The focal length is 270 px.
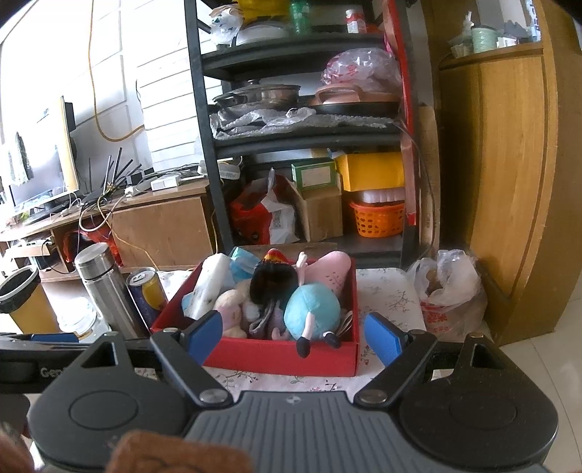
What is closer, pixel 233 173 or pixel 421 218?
pixel 421 218

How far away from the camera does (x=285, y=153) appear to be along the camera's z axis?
1069 millimetres

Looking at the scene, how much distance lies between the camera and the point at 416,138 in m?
0.625

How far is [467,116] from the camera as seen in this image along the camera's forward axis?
0.670 metres

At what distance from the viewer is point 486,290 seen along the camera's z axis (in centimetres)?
65.7

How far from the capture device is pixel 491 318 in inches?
24.52

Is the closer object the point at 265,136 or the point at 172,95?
the point at 265,136

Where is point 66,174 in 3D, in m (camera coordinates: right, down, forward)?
(-1.098, -0.381, 0.936)

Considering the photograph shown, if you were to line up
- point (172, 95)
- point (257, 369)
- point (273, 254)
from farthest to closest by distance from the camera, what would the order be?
point (172, 95)
point (273, 254)
point (257, 369)

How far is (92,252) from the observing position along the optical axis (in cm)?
31.8

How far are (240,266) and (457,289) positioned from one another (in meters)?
0.499

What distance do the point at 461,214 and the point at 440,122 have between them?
1.261 ft

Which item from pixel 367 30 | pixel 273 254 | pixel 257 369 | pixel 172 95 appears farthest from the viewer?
pixel 172 95

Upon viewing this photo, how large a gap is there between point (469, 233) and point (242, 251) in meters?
0.773

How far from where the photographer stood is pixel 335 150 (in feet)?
3.132

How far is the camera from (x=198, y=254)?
0.874 metres

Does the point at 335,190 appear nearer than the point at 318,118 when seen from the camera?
No

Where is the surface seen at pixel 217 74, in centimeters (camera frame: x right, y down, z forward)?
(-24.5, -58.1, 72.3)

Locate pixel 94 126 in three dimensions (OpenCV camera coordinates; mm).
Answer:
(-1002, -639, 990)

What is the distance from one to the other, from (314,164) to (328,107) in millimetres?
236

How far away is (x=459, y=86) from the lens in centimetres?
65.6

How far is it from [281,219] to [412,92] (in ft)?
1.858

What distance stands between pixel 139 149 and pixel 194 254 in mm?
684
